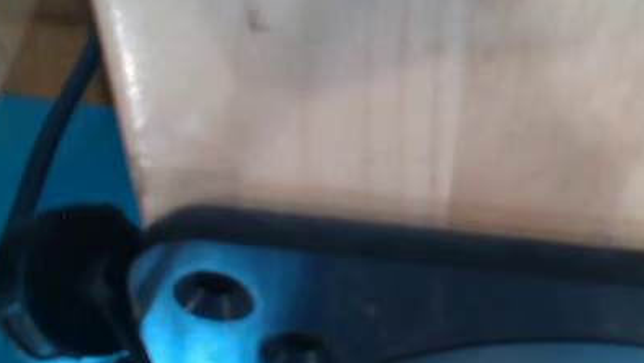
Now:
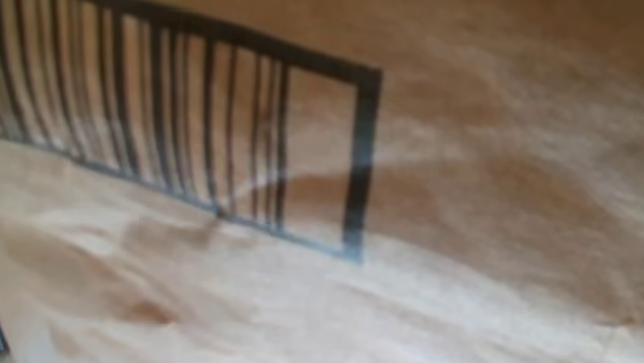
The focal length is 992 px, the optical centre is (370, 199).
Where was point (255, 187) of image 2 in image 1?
out of view
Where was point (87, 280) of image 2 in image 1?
out of view
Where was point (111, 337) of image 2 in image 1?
out of view
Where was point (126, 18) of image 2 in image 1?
out of view
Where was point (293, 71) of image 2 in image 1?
out of view
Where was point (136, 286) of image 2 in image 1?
out of view
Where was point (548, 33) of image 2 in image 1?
out of view
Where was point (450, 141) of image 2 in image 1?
out of view
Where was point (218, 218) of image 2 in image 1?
out of view
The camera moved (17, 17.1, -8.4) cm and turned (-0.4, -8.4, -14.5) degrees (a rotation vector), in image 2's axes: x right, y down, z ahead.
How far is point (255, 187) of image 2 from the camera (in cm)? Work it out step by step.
Match in image 1: out of view, so can't triangulate
Depth ≈ 15.0 cm
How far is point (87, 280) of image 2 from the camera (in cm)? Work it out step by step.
Match in image 1: out of view, so can't triangulate
Depth ≈ 21.8 cm
